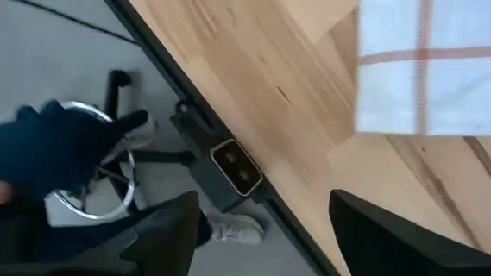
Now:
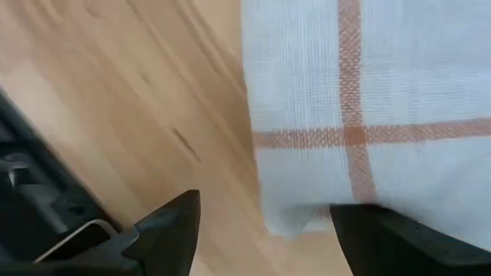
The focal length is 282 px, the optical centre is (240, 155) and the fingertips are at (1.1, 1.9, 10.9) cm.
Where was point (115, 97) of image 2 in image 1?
[245, 71]
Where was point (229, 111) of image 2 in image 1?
[311, 75]
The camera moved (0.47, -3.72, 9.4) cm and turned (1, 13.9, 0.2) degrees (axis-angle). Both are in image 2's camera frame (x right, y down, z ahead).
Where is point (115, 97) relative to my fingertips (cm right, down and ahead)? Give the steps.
In image 1: (245, 71)
Lens distortion: small
Without the rotation = (245, 71) rotated by (-1, -13.9, -0.2) degrees = (175, 74)
Disparity in x = 175 − 115 = 60 px
Pixels from centre = 175 − 240 = -65 px
Depth = (focal length × move right − pixels from centre × move ahead) / disparity = (282 × 0.47 − (-65) × 9.4) / 60 = (132.54 − (-611)) / 60 = 743.54 / 60 = 12.4 cm
Right of the camera = (x − centre x) × depth / focal length = (115 − 240) × 12.4 / 282 = -5.5 cm
Down from the camera = (y − centre y) × depth / focal length = (97 − 155) × 12.4 / 282 = -2.6 cm
From the fingertips = (right, down, depth) − fingertips = (-5.5, -2.6, 12.4) − (1.1, 1.9, 10.9) = (-6.6, -4.5, 1.5) cm
Is that point where the fingertips would close? no
